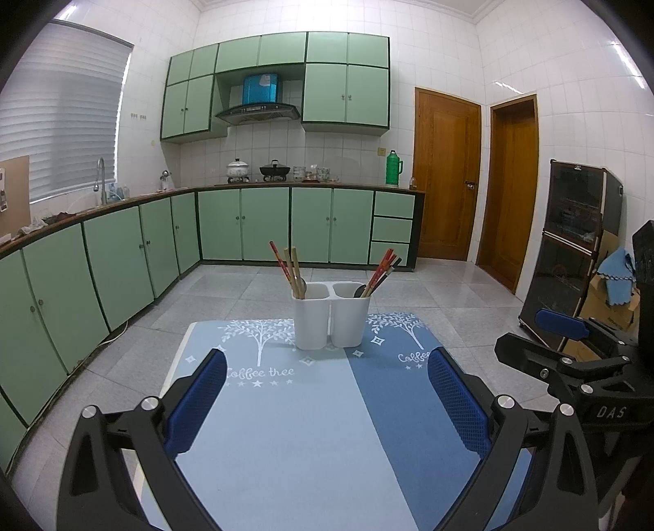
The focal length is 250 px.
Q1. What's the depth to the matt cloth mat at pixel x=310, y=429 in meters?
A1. Depth: 0.32 m.

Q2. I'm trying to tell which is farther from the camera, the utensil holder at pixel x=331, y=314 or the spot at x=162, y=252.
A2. I think the spot at x=162, y=252.

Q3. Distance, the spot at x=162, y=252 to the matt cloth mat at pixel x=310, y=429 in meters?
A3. Best guess: 1.84 m.

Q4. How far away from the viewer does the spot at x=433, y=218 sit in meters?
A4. 2.68 m.

